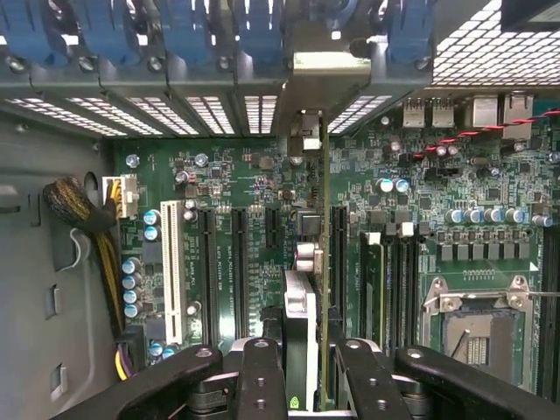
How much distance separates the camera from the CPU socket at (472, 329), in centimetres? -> 23 centimetres
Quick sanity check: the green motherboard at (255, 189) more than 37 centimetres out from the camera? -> no
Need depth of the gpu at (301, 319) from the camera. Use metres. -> 0.12 metres
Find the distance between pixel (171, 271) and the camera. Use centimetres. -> 21 centimetres
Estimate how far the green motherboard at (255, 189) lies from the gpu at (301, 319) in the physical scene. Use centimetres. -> 11 centimetres
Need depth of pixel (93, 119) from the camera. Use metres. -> 0.15 metres
